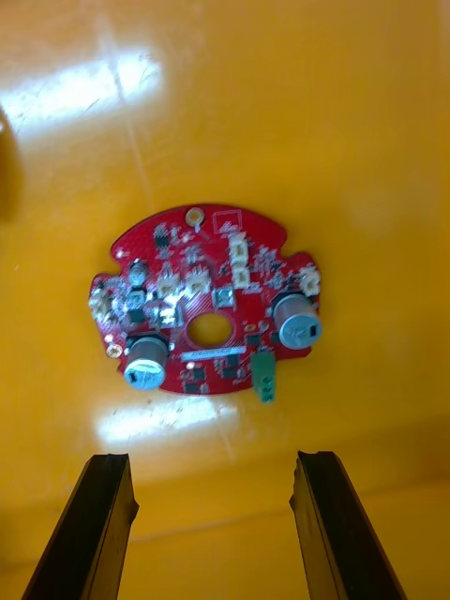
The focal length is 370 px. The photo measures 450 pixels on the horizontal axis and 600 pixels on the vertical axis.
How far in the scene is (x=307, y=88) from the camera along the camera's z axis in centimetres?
13.1

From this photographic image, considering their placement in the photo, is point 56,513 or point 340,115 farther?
point 56,513

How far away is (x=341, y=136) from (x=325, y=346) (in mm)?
89

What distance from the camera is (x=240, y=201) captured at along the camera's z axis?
14.4cm

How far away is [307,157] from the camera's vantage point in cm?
13.9

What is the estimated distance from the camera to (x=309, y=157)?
13.9cm

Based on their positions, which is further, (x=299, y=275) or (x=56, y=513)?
(x=56, y=513)

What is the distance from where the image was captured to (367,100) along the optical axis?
133 mm

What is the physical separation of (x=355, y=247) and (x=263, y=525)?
0.523 ft

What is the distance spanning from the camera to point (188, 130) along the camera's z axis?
0.135 meters

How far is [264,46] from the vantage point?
0.126 metres

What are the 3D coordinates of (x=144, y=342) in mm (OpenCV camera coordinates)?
(-29, 21, 150)

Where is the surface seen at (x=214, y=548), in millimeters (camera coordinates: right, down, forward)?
(-1, 141, 200)

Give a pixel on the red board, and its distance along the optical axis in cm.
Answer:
[208, 301], 14.8 cm

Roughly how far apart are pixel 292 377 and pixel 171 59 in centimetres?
14.0

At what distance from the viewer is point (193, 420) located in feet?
0.593
